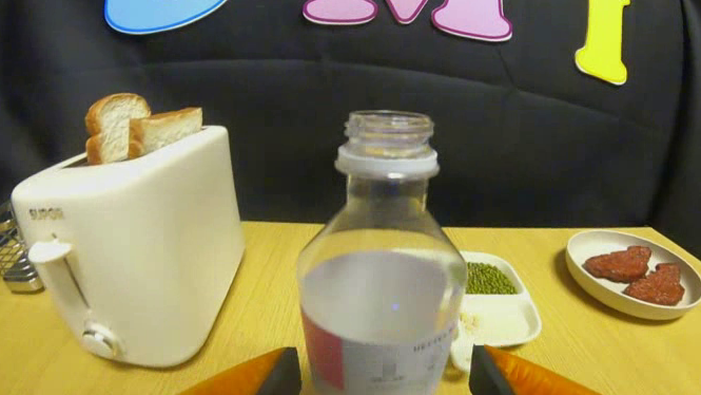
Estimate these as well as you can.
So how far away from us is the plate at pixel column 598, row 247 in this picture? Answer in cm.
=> 36.7
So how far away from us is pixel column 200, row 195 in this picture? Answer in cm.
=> 25.8
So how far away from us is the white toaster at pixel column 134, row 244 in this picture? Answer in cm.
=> 16.9
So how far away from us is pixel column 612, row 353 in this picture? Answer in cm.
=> 20.2
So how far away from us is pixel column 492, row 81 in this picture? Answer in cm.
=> 50.3
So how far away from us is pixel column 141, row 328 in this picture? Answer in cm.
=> 18.1
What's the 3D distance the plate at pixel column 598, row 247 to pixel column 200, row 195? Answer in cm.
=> 46.4
